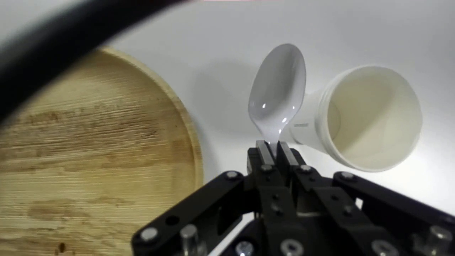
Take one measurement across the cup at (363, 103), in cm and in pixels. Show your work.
Actual size ≈ 7.6 cm
Endpoints: (339, 162), (379, 66)
Size in pixels = √((379 − 339)² + (162 − 66)²) = 104 px
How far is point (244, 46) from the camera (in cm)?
26.8
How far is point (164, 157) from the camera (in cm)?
25.0
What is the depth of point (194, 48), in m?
0.262
